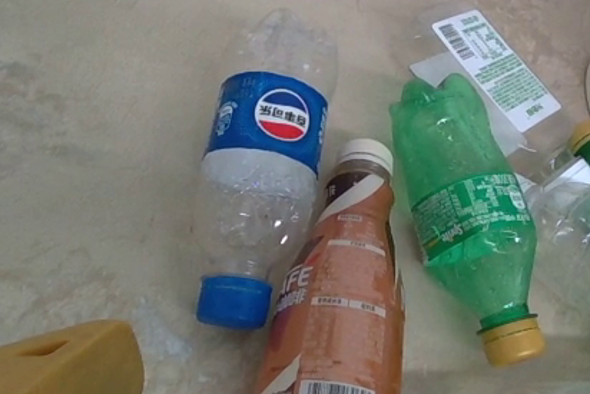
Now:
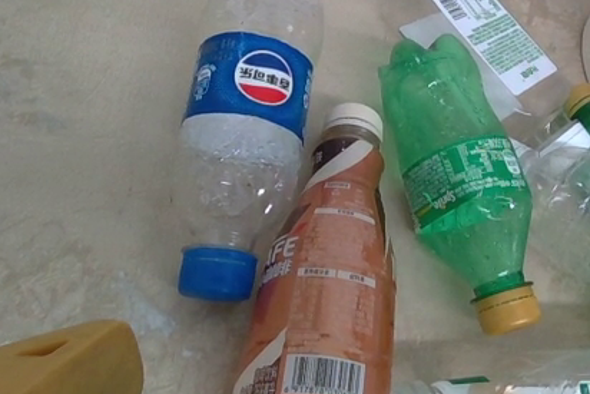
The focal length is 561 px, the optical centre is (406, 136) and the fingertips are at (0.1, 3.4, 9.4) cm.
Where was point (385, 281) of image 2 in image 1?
[395, 311]
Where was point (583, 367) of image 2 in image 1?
out of view
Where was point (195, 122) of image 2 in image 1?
[216, 156]
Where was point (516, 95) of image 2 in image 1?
[521, 131]
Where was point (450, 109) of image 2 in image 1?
[457, 145]
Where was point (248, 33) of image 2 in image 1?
[268, 73]
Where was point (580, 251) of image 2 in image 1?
[584, 284]
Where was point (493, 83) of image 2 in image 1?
[499, 120]
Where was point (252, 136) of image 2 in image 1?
[270, 171]
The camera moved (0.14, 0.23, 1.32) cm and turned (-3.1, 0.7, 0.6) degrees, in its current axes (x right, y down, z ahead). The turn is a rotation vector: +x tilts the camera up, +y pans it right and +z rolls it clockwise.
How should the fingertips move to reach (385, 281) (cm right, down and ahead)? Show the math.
In image 1: (395, 311)
Lens distortion: small
Corrected for the turn = (395, 311) rotated by (3.1, -0.7, -0.6) degrees = (390, 278)
Parallax in x = 390 - 385 = 5 px, too small to triangulate
Depth: about 22.8 cm
Right of the camera = (x - centre x) * depth / focal length = (385 - 406) * 22.8 / 561 = -0.9 cm
Down from the camera = (y - centre y) * depth / focal length = (281 - 136) * 22.8 / 561 = 5.9 cm
Offset = (right, down, depth) - fingertips = (-0.9, 5.9, 22.8) - (0.1, 3.4, 9.4) = (-1.0, 2.5, 13.4) cm
Between the fingers? no
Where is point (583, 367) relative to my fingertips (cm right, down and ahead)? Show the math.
In image 1: out of view, so can't triangulate
Depth: about 24.6 cm
Right of the camera = (x - centre x) * depth / focal length = (583 - 406) * 24.6 / 561 = 7.8 cm
Down from the camera = (y - centre y) * depth / focal length = (367 - 136) * 24.6 / 561 = 10.1 cm
Offset = (right, down, depth) - fingertips = (7.8, 10.1, 24.6) - (0.1, 3.4, 9.4) = (7.7, 6.7, 15.2) cm
Between the fingers? no
